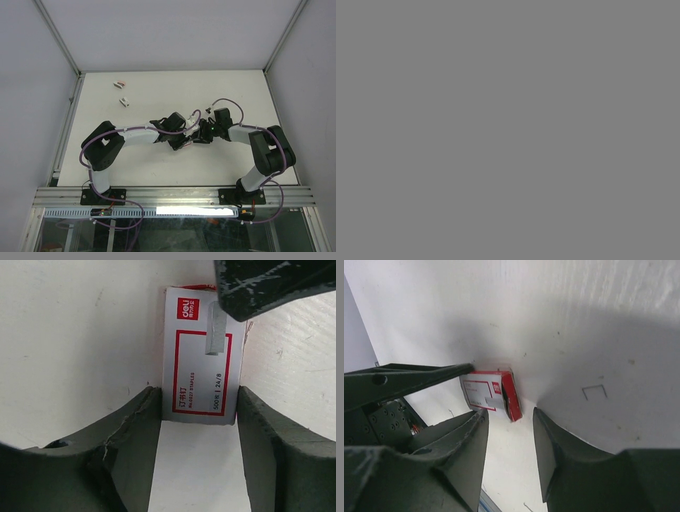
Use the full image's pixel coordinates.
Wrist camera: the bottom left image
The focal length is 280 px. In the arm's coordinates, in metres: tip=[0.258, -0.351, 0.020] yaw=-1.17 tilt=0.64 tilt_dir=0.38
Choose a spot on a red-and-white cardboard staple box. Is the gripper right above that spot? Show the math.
Red-and-white cardboard staple box: pixel (201, 363)
Spot straight below the gripper: (198, 391)
Error right in the image: about 0.002 m
Error up in the image: about 0.019 m
Image right, in the arm's axes = (cos(yaw), sin(yaw)) = (cos(-1.17), sin(-1.17)) = (0.390, -0.921)
Image up, in the arm's axes = (-sin(yaw), cos(yaw)) = (0.921, 0.390)
Move = error right * image right + error up * image up = 0.002 * (0.390, -0.921) + 0.019 * (0.921, 0.390) = (0.018, 0.006) m
Goal = tip + move = (0.258, -0.351) + (0.018, 0.006) = (0.276, -0.345) m
Distance to move = sqrt(0.018^2 + 0.006^2) = 0.019 m
Lined up (within 0.02 m)? 0.019 < 0.02, so yes
